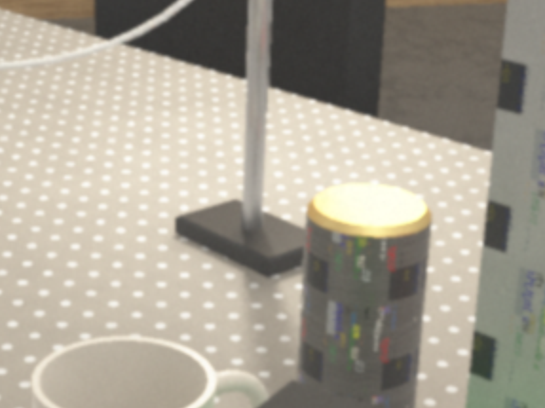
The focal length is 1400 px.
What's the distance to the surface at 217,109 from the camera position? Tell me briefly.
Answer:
128.0 centimetres, roughly.
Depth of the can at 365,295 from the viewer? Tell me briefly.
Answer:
Looks like 72.0 centimetres.
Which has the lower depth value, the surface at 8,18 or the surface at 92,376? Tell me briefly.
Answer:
The surface at 92,376 is closer.
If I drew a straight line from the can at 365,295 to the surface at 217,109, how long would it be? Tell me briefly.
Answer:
About 58.4 centimetres apart.
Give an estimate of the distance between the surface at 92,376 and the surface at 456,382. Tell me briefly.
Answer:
Estimated: 24.5 centimetres.
